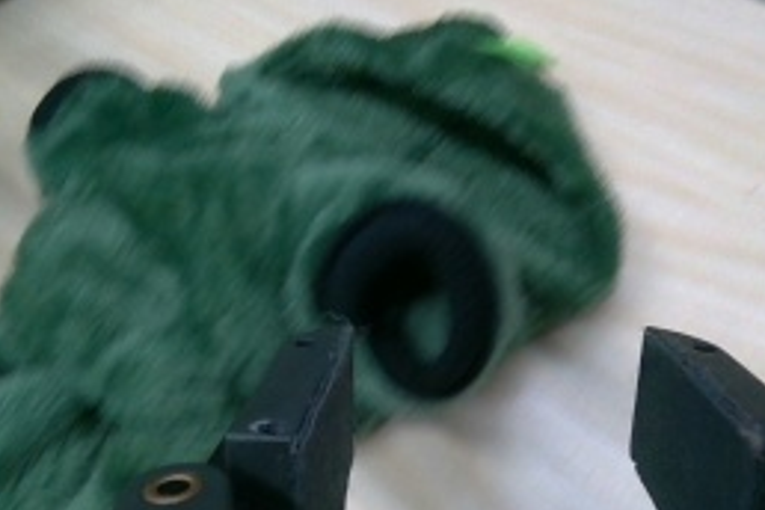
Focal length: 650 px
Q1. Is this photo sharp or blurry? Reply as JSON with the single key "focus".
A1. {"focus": "blurry"}

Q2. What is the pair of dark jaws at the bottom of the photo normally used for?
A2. Gripping and picking up objects

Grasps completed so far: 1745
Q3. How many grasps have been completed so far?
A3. So far, 1745 grasps have been completed.

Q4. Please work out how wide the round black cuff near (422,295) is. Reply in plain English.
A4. I'd say 4.1 centimetres.

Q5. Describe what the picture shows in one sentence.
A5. A fuzzy green item with a round black ring on it lies on a pale wood-grained surface, with two dark gripper jaws in front of it.

